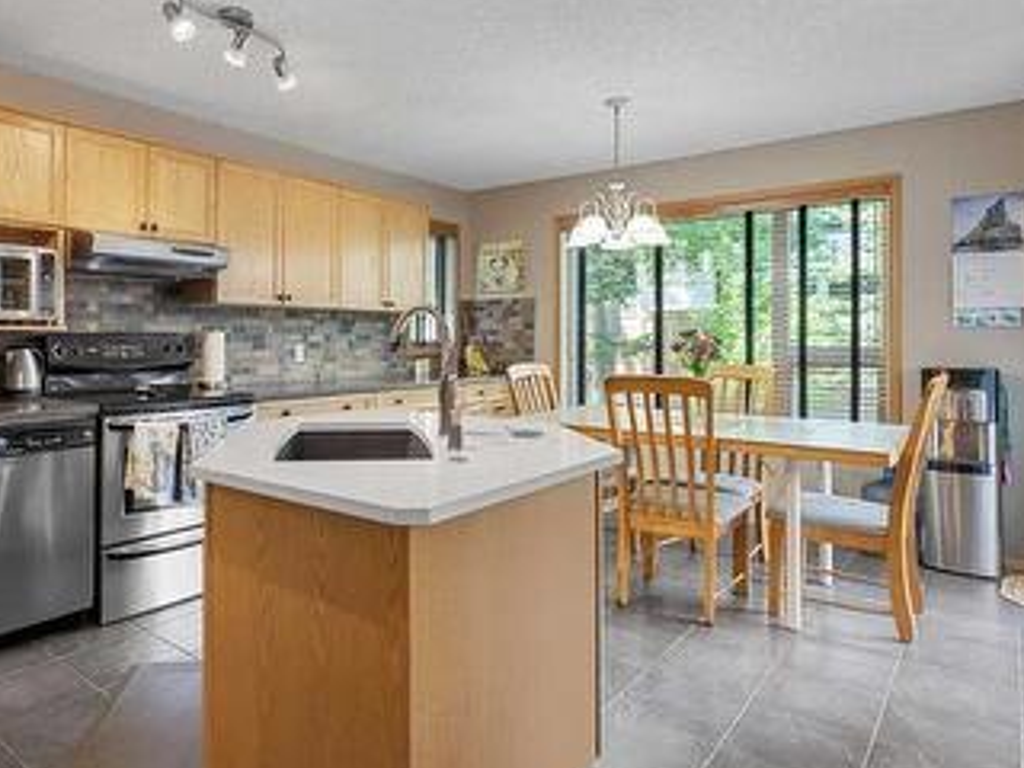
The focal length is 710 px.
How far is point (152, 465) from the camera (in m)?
2.959
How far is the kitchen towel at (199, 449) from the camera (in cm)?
311.5
